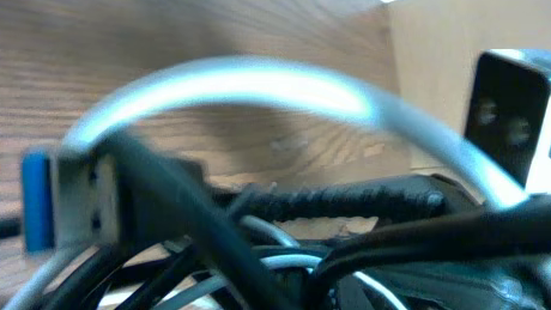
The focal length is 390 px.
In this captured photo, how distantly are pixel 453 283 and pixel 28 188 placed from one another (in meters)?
0.107

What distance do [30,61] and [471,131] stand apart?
0.280 metres

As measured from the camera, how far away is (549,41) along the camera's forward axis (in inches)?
28.51

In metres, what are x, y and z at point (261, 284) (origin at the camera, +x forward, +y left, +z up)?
(0.072, 0.002, -0.024)

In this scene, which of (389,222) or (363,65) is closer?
(389,222)

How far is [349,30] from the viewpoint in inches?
28.29

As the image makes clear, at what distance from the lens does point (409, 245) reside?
71 mm

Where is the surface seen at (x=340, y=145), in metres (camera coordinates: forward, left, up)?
(0.636, -0.108, 0.016)

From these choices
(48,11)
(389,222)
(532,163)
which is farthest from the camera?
(48,11)

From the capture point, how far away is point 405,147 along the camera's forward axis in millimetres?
909

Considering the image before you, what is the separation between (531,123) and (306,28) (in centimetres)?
50.9

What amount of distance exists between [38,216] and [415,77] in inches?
35.78

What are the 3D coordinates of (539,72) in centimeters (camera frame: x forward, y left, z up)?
(10.9, -7.9, 2.5)

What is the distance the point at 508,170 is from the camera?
12.4 cm

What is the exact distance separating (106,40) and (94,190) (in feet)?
0.893

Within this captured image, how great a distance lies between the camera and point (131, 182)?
0.279 feet

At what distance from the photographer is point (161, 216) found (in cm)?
8.6

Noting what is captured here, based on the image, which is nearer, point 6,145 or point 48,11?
point 6,145

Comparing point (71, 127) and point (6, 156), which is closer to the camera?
point (6, 156)

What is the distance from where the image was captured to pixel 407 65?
895 mm

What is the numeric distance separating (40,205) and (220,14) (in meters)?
0.390

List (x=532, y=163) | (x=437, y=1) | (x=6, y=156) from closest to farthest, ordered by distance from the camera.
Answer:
(x=532, y=163), (x=6, y=156), (x=437, y=1)

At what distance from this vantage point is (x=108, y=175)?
0.086m
